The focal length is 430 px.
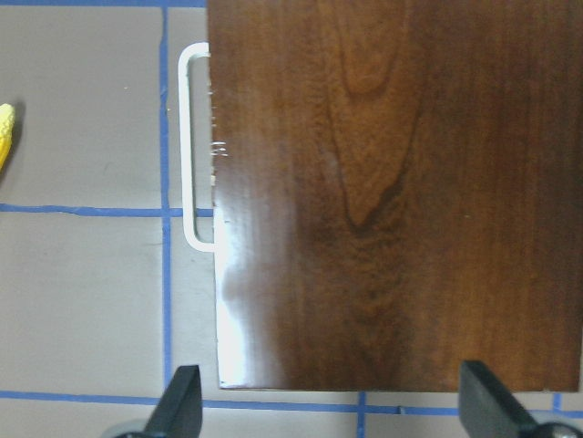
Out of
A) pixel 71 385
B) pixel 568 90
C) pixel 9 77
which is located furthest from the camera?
pixel 71 385

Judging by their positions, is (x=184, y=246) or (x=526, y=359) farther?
(x=184, y=246)

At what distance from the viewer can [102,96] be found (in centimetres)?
49.4

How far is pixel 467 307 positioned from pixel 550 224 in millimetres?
84

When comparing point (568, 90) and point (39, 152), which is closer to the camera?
point (568, 90)

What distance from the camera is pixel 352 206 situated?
31.4cm

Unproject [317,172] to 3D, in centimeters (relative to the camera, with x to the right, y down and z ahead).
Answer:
(1.3, -3.4, 31.2)

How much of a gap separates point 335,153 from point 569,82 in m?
0.172

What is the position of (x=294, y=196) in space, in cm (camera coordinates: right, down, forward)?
(-0.3, -1.6, 31.4)

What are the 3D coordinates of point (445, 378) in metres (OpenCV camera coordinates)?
(0.112, 0.122, 0.326)

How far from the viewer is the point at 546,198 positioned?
0.308 metres

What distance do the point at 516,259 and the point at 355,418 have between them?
33.9cm

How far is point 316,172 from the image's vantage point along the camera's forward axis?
12.27 inches

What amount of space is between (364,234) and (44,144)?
40.9cm

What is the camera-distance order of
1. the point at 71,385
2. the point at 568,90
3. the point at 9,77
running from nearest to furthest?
the point at 568,90 < the point at 9,77 < the point at 71,385

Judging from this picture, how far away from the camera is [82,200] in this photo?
1.681ft

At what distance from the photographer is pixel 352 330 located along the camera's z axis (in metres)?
0.326

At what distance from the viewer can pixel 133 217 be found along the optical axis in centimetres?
51.5

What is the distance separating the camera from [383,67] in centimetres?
30.1

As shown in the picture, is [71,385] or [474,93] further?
[71,385]

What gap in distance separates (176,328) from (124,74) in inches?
12.26

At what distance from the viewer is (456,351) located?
32.4 cm

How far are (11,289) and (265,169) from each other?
0.419m
